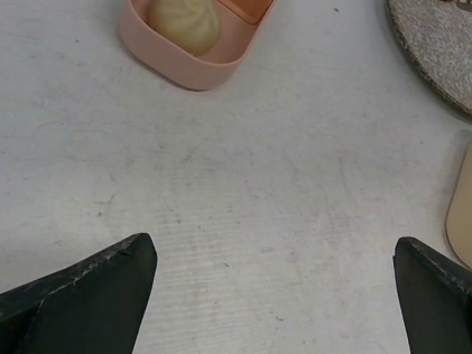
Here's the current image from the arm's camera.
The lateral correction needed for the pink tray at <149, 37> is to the left.
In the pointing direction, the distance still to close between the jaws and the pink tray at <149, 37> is 0.210 metres.
